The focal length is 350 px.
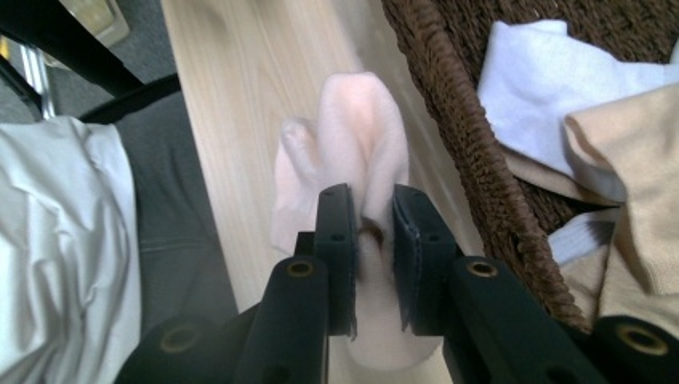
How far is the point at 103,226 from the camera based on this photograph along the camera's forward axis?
327 millimetres

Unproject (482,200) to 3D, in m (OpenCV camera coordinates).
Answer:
(0.071, 0.005, 0.171)

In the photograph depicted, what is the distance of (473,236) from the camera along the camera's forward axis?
8.91 inches

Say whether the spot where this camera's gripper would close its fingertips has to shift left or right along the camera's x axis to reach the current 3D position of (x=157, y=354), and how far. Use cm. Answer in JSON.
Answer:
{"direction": "left", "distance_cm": 3.7}

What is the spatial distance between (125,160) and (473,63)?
13.81 inches

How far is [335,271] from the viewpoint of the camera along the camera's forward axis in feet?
0.25

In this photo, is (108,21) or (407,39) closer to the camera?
(407,39)

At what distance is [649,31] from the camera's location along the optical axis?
217 millimetres

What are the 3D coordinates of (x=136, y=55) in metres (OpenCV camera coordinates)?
(-0.676, -0.457, 1.157)

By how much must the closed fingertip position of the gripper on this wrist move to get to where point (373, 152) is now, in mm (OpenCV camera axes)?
(4, -21, 14)

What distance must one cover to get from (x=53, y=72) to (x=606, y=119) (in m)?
1.65

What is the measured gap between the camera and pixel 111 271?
32.2 cm

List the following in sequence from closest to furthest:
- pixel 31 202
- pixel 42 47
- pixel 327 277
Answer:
pixel 327 277
pixel 31 202
pixel 42 47

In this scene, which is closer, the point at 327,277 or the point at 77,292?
the point at 327,277

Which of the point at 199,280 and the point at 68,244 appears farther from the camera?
the point at 199,280

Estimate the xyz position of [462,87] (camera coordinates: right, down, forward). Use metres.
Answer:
(0.046, -0.039, 0.130)

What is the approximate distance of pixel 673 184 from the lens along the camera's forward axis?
16.5cm

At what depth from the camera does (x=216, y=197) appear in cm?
27.4

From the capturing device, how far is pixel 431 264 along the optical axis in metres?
0.08

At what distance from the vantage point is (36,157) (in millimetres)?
339

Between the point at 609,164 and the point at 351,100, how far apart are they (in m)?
0.14

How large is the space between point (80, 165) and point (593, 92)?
0.43 metres

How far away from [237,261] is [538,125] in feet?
0.73

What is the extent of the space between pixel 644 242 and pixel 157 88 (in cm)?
56.2

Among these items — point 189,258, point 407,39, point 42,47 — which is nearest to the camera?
point 407,39

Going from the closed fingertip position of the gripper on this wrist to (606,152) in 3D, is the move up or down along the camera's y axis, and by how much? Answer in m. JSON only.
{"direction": "up", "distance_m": 0.027}

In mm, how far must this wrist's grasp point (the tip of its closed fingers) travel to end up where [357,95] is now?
56
